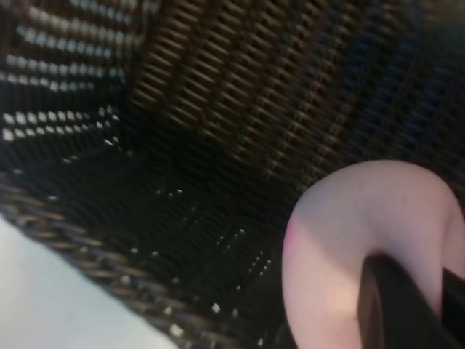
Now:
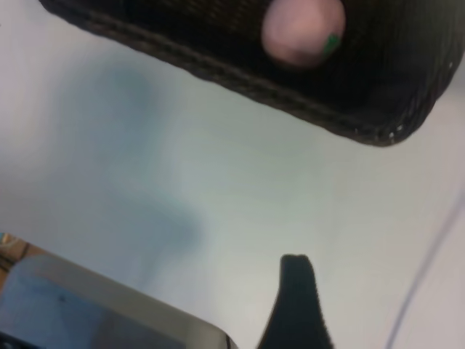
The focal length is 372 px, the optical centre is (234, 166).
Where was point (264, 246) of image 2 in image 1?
out of view
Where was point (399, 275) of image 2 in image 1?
out of view
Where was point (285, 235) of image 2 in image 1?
out of view
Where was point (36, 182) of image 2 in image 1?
out of view
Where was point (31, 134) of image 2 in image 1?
out of view
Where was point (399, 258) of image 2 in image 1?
out of view
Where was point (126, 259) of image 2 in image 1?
out of view
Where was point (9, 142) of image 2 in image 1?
out of view
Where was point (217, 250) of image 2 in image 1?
out of view
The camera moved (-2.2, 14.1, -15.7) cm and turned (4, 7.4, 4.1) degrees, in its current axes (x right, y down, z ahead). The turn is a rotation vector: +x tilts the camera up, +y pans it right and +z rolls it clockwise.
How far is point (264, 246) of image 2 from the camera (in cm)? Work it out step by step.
Same point in image 1: out of view, so can't triangulate
Estimated depth ≈ 36.7 cm
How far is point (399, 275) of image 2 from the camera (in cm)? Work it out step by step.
Same point in image 1: out of view, so can't triangulate
Estimated depth ≈ 34.6 cm
